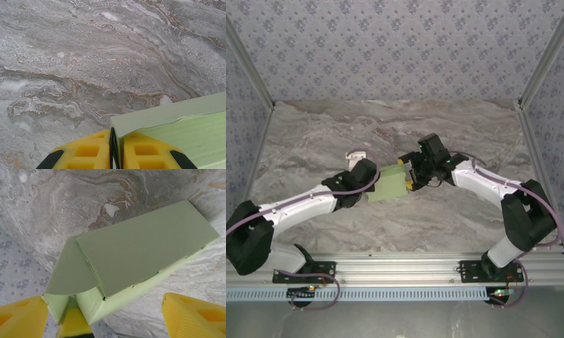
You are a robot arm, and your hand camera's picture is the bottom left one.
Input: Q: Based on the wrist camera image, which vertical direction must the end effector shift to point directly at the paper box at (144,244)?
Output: up
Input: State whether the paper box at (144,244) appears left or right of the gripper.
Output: right
